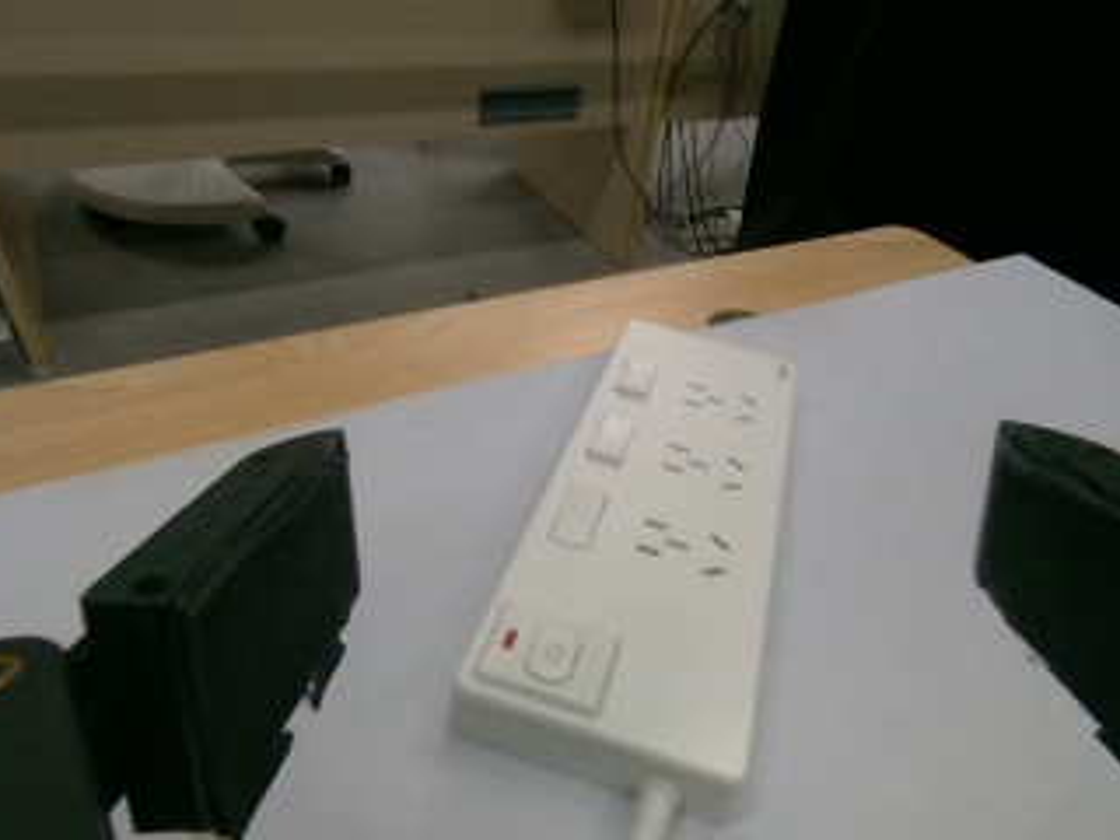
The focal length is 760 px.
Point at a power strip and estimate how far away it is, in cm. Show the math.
Position in the image: (642, 540)
Endpoints: (536, 515), (765, 628)
Apparent size = √((765 − 536)² + (628 − 515)²) = 255 px
True size ≈ 8.5 cm
Depth = focal length × true size / apparent size = 760 × 8.5 / 255 = 25.3 cm
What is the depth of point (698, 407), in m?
0.33
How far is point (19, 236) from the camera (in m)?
1.33
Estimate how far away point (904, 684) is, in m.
0.26
